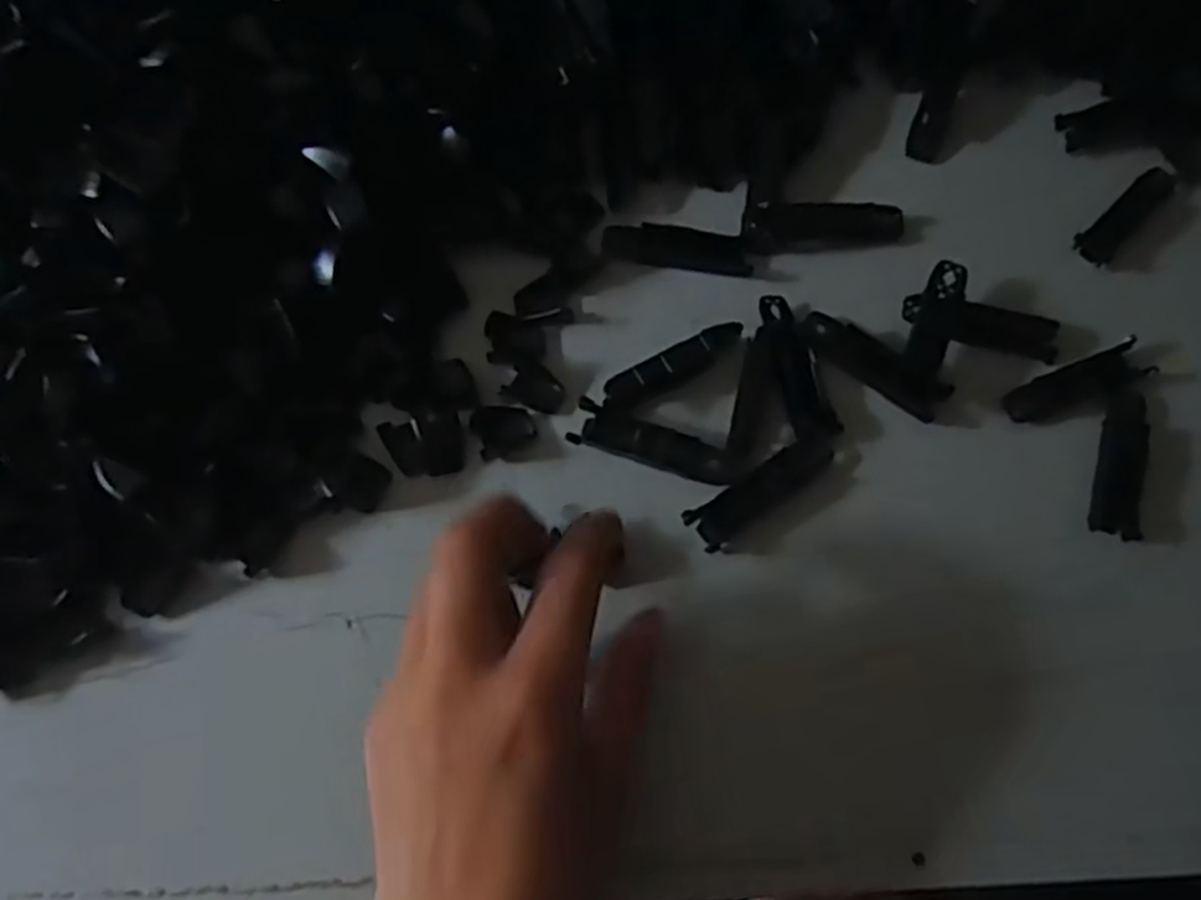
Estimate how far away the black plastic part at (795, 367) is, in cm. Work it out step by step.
Endpoints: (766, 295), (822, 438)
Physical size ≈ 6.2 cm
Size in pixels = √((822 - 766)² + (438 - 295)²) = 154 px
Focal length ≈ 900 px
Distance from the camera = focal length · physical size / size in pixels = 900 · 6.2 / 154 = 36.2 cm
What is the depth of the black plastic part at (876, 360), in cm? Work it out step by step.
Endpoints: (802, 320), (935, 408)
Physical size ≈ 6.5 cm
Size in pixels = √((935 - 802)² + (408 - 320)²) = 159 px
Distance from the camera = focal length · physical size / size in pixels = 900 · 6.5 / 159 = 36.8 cm
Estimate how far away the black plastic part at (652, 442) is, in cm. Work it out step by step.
Endpoints: (583, 421), (738, 470)
Physical size ≈ 6.4 cm
Size in pixels = √((738 - 583)² + (470 - 421)²) = 163 px
Distance from the camera = focal length · physical size / size in pixels = 900 · 6.4 / 163 = 35.3 cm
